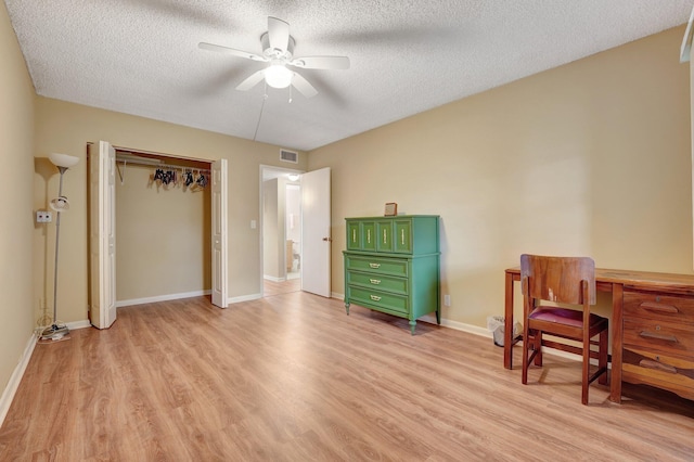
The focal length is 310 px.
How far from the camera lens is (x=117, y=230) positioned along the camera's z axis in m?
4.50

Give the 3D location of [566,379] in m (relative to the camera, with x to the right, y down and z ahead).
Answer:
(1.62, 1.09, 2.27)

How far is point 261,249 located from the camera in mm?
4965

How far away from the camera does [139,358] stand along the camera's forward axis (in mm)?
2654

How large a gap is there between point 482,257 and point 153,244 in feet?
15.4

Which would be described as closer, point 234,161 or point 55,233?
point 55,233

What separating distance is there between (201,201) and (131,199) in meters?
0.99

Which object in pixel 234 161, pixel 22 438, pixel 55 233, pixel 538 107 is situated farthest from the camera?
pixel 234 161

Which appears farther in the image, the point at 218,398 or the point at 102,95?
the point at 102,95

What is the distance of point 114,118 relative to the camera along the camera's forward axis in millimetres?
3701

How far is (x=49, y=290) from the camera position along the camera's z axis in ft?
10.8

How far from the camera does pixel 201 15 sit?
205 cm

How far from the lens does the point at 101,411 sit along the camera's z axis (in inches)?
74.2

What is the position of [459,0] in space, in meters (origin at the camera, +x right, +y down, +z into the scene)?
(0.70, -1.44, 1.93)

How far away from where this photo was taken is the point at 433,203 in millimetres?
3619

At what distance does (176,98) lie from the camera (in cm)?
334

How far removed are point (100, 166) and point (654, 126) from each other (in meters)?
5.06

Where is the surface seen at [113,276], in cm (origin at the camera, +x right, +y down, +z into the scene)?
(-272, 52, 359)

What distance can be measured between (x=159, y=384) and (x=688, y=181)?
3.95 m

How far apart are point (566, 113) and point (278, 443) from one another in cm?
325

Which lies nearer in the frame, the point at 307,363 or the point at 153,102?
the point at 307,363

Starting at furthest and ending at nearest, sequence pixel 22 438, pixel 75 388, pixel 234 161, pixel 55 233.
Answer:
pixel 234 161
pixel 55 233
pixel 75 388
pixel 22 438

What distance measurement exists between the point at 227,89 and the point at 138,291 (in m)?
3.36
